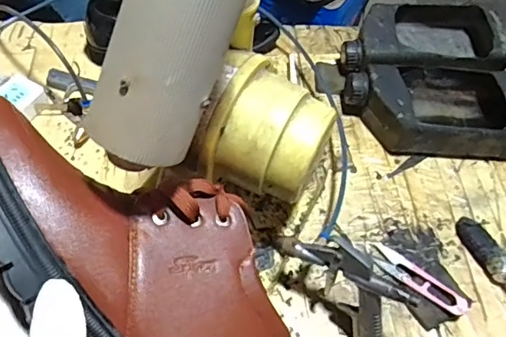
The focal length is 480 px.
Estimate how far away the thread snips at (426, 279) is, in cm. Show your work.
Edge pixels: (371, 243), (469, 309)
Real span ≈ 12.2 cm
Apparent span = √((469 − 371)² + (309 − 243)²) = 118 px
Distance = focal length × real span ÷ apparent span = 480 × 12.2 ÷ 118 = 49.6 cm
